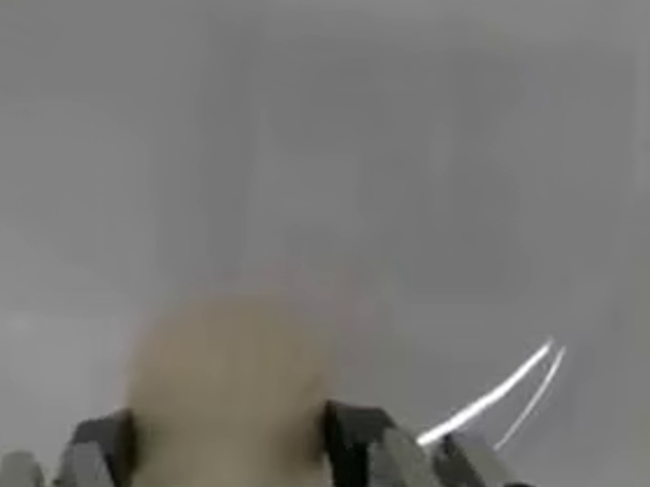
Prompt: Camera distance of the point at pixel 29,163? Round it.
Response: around 0.23 m

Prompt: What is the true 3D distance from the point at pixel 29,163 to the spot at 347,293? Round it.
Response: around 0.11 m

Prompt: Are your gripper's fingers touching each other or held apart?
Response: They are held apart.

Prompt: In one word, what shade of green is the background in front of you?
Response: Grey

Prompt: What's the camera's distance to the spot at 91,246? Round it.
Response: around 0.24 m

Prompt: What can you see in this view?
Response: Beige rounded shape, dark gripper fingers, bright curved streaks, plain background

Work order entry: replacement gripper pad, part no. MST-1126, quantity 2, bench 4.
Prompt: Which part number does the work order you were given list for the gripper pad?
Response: MST-1126

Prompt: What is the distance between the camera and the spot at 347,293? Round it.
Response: around 0.26 m

